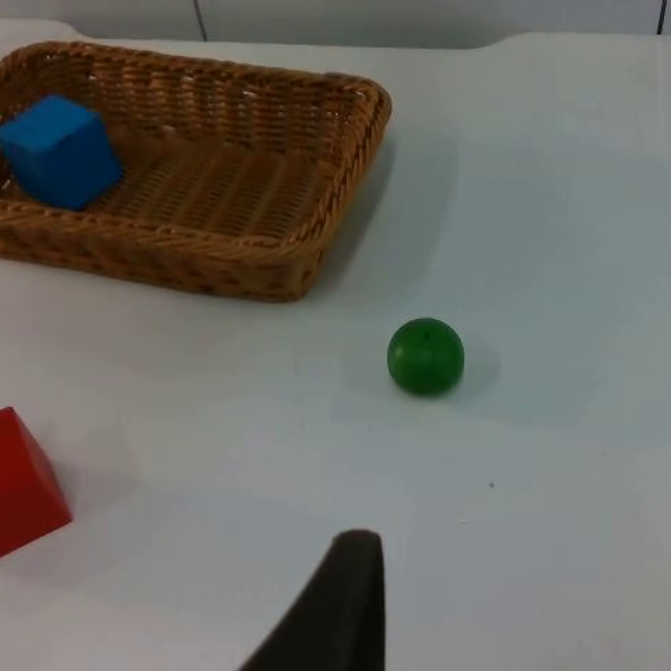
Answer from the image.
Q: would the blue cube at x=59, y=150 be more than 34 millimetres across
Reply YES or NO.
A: YES.
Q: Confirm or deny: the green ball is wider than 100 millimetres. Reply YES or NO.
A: NO.
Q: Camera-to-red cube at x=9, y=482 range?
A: About 397 millimetres.
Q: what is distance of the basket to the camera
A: About 504 millimetres.
